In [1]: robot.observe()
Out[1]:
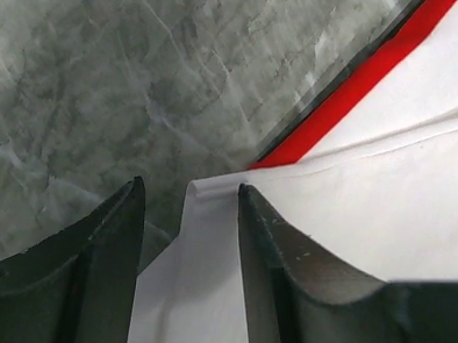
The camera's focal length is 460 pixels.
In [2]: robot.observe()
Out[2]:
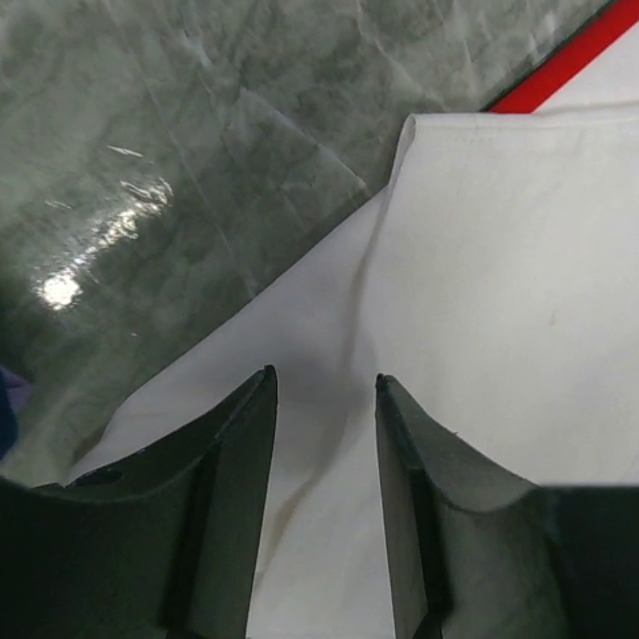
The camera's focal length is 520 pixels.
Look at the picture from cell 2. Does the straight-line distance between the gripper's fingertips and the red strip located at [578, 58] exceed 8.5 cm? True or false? True.
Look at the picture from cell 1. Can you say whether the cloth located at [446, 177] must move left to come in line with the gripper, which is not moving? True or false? True.
